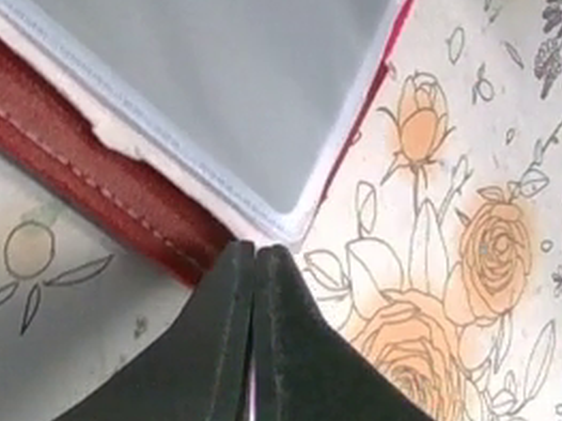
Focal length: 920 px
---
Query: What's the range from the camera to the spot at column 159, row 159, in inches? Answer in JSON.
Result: {"estimate_in": 5.4}
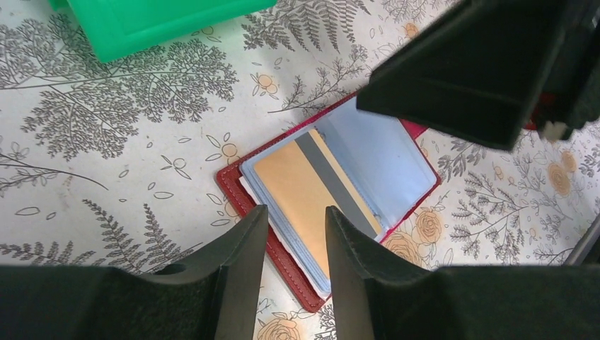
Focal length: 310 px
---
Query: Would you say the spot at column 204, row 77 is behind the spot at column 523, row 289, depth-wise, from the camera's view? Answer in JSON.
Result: {"estimate": true}
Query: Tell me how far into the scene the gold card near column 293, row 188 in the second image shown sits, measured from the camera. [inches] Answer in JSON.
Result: {"estimate_in": 7.6}
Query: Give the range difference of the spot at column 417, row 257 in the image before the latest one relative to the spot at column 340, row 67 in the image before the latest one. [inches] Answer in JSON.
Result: {"estimate_in": 1.1}
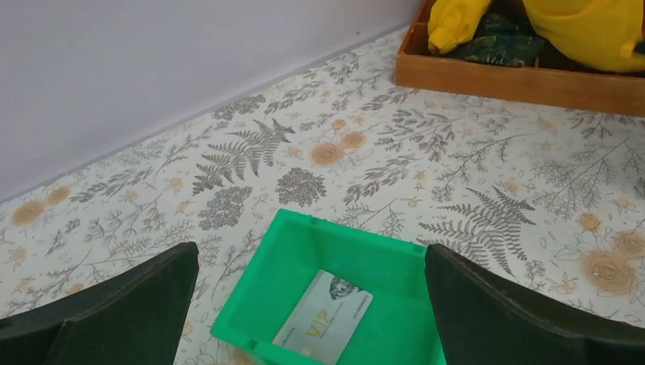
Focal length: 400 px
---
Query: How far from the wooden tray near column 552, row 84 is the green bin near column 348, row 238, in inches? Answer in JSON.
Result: {"estimate_in": 13.7}
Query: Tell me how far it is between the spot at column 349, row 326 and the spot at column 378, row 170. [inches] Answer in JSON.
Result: {"estimate_in": 7.6}
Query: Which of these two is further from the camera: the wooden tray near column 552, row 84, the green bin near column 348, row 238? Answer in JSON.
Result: {"estimate": "wooden tray"}
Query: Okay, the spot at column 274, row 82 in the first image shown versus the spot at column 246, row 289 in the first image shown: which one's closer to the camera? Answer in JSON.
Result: {"estimate": "spot at column 246, row 289 in the first image shown"}
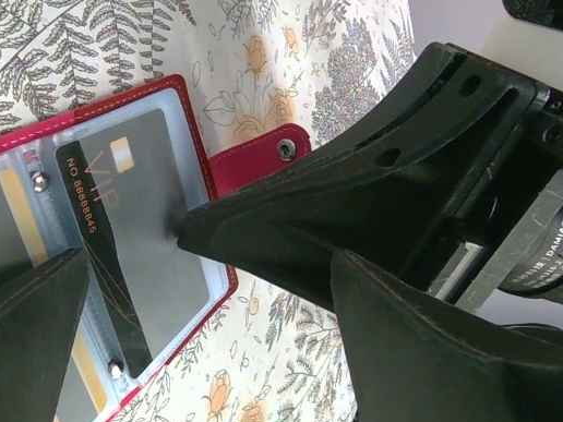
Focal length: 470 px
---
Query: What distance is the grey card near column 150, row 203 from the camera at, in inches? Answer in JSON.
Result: {"estimate_in": 6.6}
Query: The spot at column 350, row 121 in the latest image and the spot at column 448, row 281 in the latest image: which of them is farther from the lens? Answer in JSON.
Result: {"estimate": "spot at column 350, row 121 in the latest image"}
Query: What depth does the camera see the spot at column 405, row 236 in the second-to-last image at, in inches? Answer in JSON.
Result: {"estimate_in": 16.0}
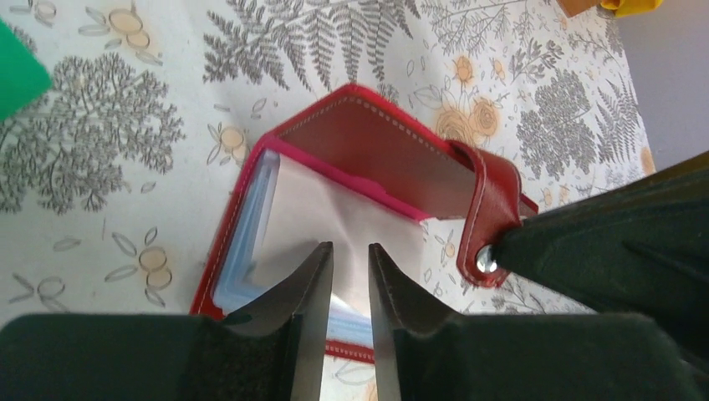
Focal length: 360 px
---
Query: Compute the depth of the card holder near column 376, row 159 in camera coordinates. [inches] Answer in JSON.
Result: {"estimate_in": 5.5}
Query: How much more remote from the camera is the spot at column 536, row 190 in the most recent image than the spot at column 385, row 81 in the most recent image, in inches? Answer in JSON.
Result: {"estimate_in": 3.2}
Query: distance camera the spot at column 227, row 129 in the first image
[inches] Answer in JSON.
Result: {"estimate_in": 5.8}
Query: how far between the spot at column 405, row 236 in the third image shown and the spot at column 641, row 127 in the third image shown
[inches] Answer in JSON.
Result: {"estimate_in": 12.5}
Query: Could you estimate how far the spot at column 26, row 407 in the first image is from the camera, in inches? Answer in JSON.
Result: {"estimate_in": 5.3}
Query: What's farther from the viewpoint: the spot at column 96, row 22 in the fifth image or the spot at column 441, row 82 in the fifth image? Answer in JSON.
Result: {"estimate": "spot at column 441, row 82 in the fifth image"}
